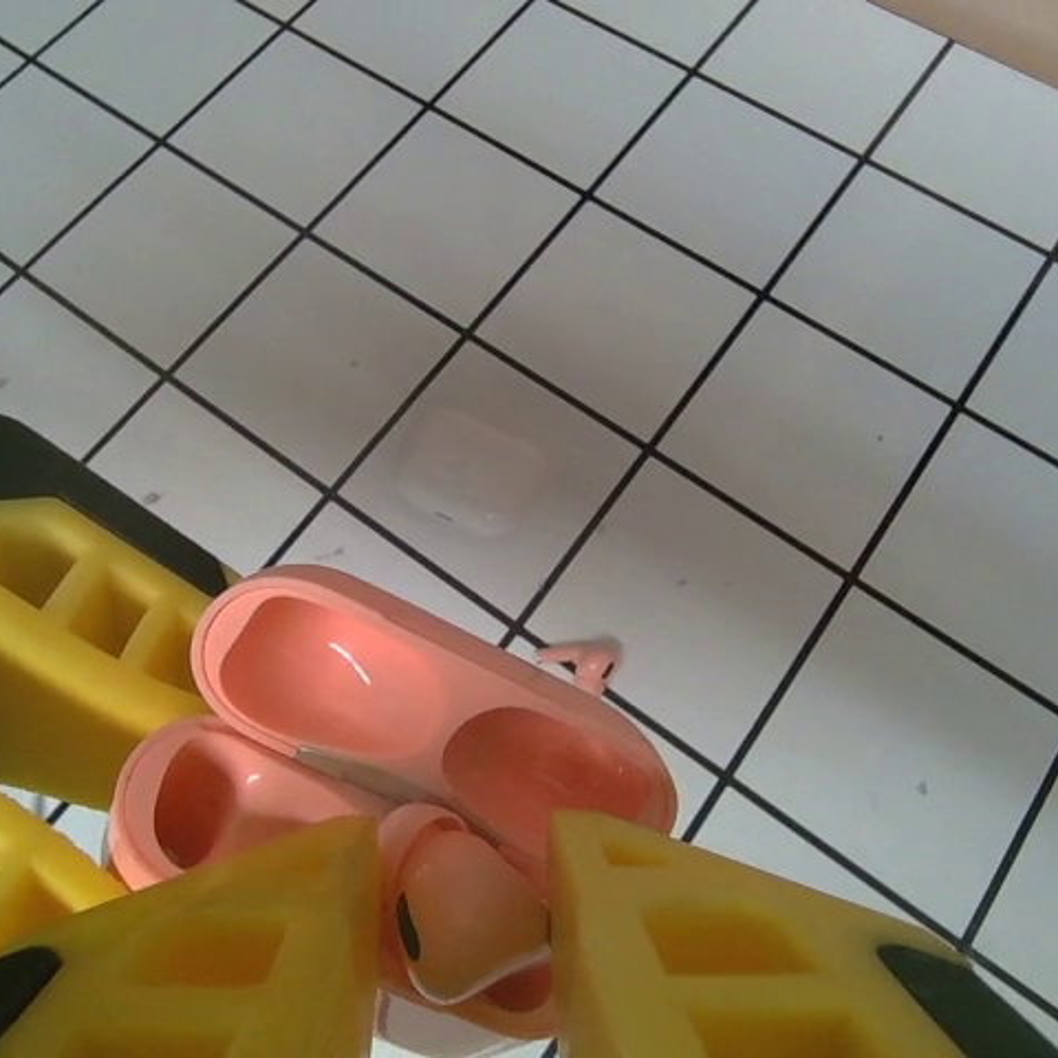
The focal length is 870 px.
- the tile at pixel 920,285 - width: 3.7 in.
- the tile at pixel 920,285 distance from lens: 16.1 in.
